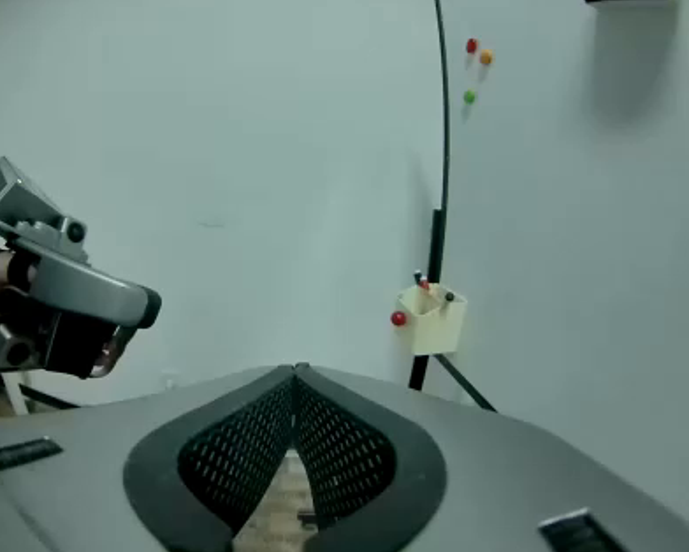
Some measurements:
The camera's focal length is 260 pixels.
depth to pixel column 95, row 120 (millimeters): 619
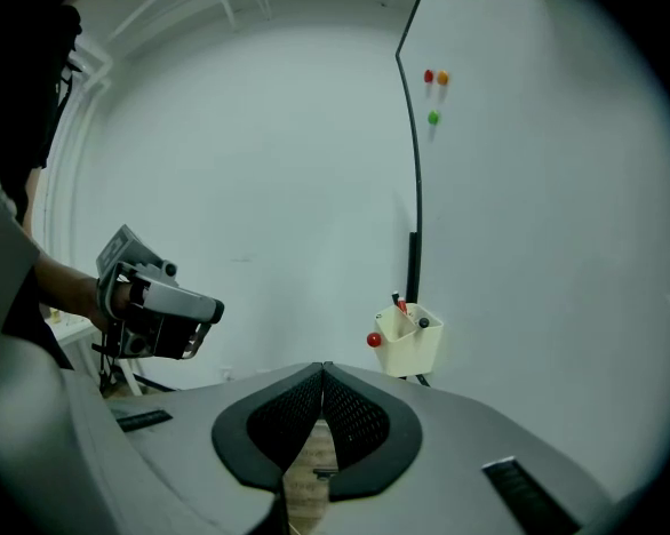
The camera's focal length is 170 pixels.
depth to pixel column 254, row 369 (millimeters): 770
